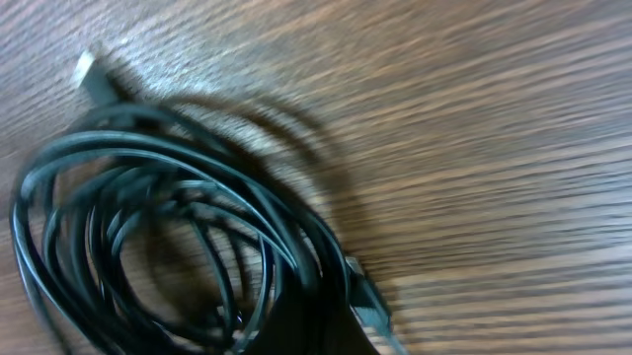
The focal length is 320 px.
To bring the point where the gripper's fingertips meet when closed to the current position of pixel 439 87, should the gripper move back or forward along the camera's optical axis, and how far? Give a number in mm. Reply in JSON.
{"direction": "back", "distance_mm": 18}

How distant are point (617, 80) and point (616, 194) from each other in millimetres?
26

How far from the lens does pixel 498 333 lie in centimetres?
9.3

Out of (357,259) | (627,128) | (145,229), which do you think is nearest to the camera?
(627,128)

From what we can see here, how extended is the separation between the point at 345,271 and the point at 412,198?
28mm

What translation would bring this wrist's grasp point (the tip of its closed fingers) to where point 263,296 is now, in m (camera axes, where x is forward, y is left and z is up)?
(0.009, 0.016, -0.004)

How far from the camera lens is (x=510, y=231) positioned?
3.27 inches

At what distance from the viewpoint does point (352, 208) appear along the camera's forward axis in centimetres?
9.3

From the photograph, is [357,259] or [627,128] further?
[357,259]

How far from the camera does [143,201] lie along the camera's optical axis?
0.112 meters

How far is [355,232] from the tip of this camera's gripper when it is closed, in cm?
2.2

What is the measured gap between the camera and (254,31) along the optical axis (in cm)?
8.6

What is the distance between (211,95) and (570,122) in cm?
9.2

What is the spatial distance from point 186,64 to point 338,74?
0.046 metres

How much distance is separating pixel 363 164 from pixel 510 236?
42 millimetres

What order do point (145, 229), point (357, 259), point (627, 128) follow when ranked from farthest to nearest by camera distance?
point (145, 229), point (357, 259), point (627, 128)

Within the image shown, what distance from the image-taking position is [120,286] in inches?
4.80

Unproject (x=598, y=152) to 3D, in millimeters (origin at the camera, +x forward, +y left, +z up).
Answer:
(72, -65, 6)

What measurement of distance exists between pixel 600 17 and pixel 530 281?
64 millimetres

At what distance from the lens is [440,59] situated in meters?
0.075

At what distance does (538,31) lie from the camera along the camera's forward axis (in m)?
0.069

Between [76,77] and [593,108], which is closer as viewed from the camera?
[593,108]

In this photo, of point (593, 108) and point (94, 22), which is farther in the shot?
point (94, 22)

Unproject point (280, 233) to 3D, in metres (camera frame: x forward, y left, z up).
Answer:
(0.090, 0.009, -0.016)

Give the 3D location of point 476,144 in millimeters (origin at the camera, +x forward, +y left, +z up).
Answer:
(79, -40, 8)

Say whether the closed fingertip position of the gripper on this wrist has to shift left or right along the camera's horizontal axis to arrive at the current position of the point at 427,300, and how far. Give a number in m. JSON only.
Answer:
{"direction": "right", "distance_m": 0.034}

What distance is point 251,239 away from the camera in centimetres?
10.6
